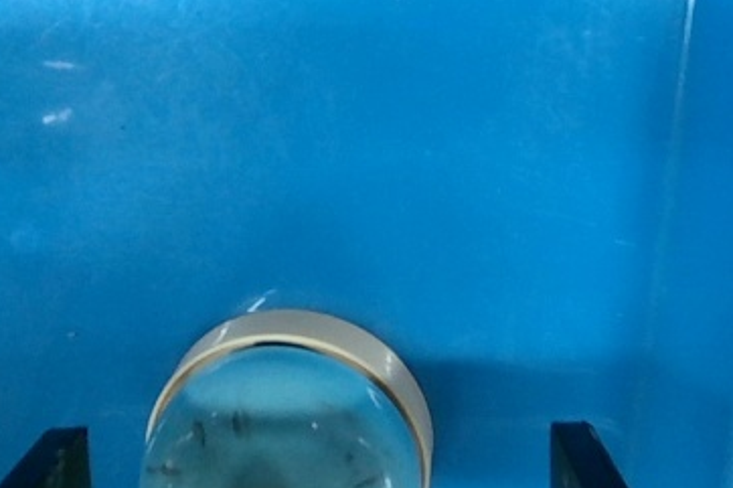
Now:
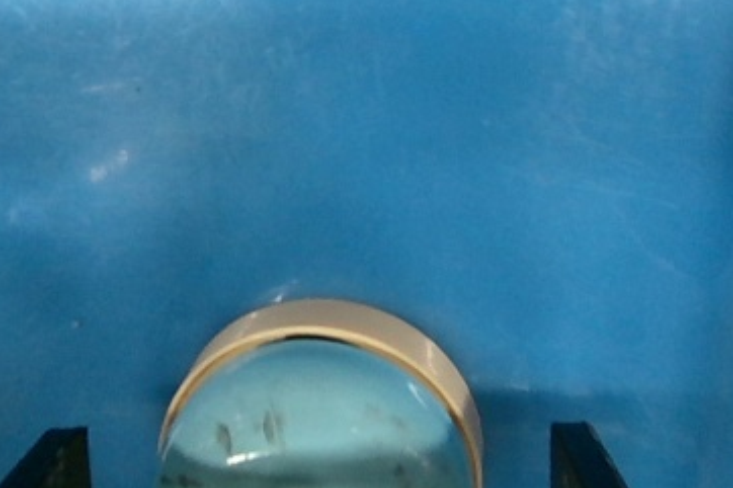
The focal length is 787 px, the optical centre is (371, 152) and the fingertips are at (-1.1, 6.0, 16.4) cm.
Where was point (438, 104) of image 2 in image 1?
[393, 121]
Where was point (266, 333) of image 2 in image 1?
[238, 340]
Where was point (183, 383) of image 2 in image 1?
[166, 385]
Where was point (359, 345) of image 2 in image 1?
[318, 350]
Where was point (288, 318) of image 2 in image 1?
[258, 327]
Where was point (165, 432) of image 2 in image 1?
[150, 429]
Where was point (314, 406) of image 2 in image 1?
[277, 404]
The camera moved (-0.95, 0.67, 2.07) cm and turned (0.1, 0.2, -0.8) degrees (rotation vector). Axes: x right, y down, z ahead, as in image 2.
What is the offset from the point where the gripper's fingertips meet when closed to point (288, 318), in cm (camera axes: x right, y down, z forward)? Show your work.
In image 1: (258, 327)
Lens distortion: small
Without the rotation = (258, 327) rotated by (-0.1, -0.2, 0.8) degrees = (253, 327)
Disparity in x = 253 - 288 = -35 px
Pixels from centre = 253 - 371 = -118 px
Depth = (focal length · move right - pixels from centre · move ahead) / disparity = (787 · (-0.95) - (-118) · 2.07) / (-35) = (-747.65 - (-244.26)) / (-35) = -503.39 / (-35) = 14.4 cm
Right of the camera = (x - centre x) · depth / focal length = (288 - 371) · 14.4 / 787 = -1.5 cm
Down from the camera = (y - centre y) · depth / focal length = (318 - 152) · 14.4 / 787 = 3.0 cm
From the fingertips = (right, down, depth) - fingertips = (-1.5, 3.0, 14.4) - (-1.1, 6.0, 16.4) = (-0.4, -3.0, -2.0) cm
Would the fingertips close on that exact spot? no
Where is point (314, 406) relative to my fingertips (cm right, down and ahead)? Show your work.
In image 1: (277, 404)
Lens distortion: small
Without the rotation = (277, 404) rotated by (-0.1, -0.2, 0.8) degrees = (271, 404)
Disparity in x = 271 - 314 = -43 px
Pixels from centre = 271 - 371 = -100 px
Depth = (focal length · move right - pixels from centre · move ahead) / disparity = (787 · (-0.95) - (-100) · 2.07) / (-43) = (-747.65 - (-207)) / (-43) = -540.65 / (-43) = 12.6 cm
Right of the camera = (x - centre x) · depth / focal length = (314 - 371) · 12.6 / 787 = -0.9 cm
Down from the camera = (y - centre y) · depth / focal length = (406 - 152) · 12.6 / 787 = 4.1 cm
From the fingertips = (right, down, depth) - fingertips = (-0.9, 4.1, 12.6) - (-1.1, 6.0, 16.4) = (0.2, -1.9, -3.8) cm
Would the fingertips close on that exact spot? no
